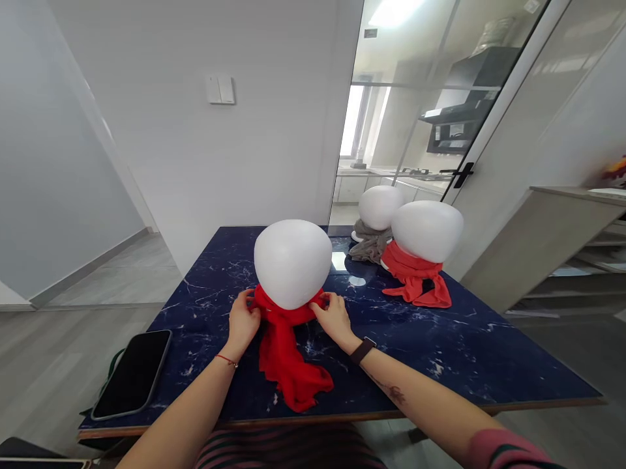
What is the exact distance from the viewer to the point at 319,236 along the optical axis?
402 mm

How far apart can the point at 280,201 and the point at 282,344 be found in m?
0.671

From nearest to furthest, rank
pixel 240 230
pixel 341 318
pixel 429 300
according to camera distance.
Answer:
1. pixel 341 318
2. pixel 429 300
3. pixel 240 230

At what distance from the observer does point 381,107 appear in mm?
2823

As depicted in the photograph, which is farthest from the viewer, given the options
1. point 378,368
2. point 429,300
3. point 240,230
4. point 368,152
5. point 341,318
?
point 368,152

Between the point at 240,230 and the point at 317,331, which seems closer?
the point at 317,331

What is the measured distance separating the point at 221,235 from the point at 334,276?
1.729 feet

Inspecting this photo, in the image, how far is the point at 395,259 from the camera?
0.633 m

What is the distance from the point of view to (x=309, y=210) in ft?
2.883

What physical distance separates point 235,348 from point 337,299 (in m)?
0.236

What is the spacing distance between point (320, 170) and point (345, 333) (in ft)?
2.362

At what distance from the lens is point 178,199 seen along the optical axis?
1.050 m

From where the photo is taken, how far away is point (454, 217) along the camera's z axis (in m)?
0.553

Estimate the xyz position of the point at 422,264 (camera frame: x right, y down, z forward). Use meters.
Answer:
(0.308, 0.112, 0.613)

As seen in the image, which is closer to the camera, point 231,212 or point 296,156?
point 296,156

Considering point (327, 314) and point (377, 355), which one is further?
point (327, 314)

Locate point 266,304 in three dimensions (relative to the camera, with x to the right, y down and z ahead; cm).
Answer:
(-10.5, 20.7, 44.4)

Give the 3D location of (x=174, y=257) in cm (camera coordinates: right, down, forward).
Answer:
(-77.8, 17.1, 106.3)

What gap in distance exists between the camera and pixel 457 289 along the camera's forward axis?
620mm

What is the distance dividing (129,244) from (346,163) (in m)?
3.242

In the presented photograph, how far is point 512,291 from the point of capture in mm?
1251

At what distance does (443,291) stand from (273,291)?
0.468 m

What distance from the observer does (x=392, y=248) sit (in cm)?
65.3
